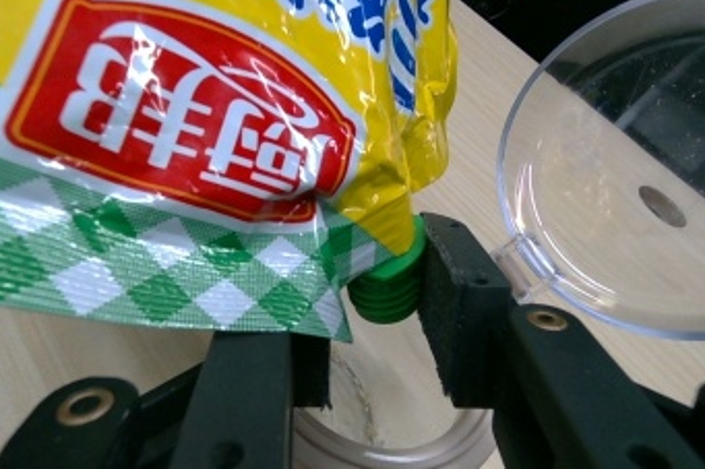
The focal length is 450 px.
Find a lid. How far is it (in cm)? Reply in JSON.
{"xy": [637, 153], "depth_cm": 12.2}
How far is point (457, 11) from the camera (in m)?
0.540
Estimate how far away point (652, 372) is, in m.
0.275
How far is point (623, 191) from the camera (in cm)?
12.4
